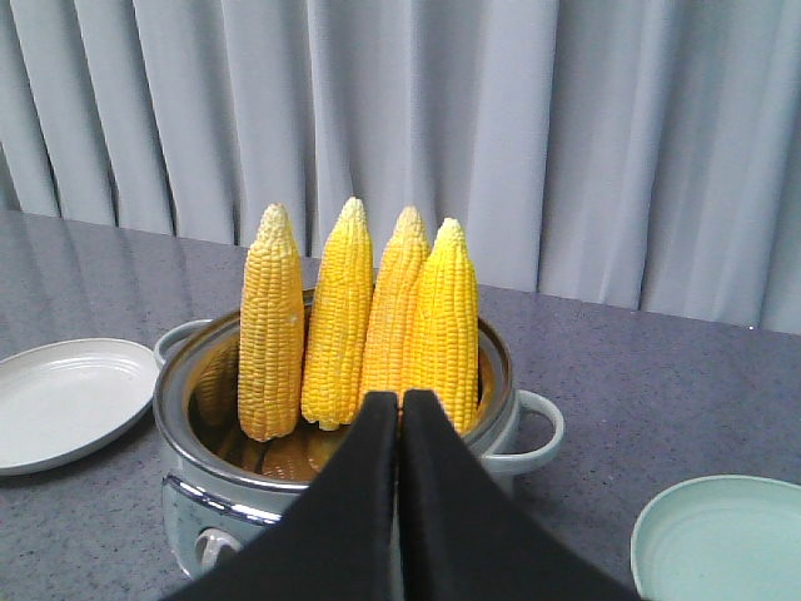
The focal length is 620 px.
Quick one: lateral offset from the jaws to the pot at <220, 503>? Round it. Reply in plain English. I need to move sideways to line up with the pot at <220, 503>, and the move is 4 inches left.
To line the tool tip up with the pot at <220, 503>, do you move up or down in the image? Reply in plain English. To face the pot at <220, 503> head-on, the arm should shift in its camera frame down.
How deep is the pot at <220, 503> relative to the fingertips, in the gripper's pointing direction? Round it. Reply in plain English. For the fingertips to be even with the pot at <220, 503>, the arm must advance 7 inches.
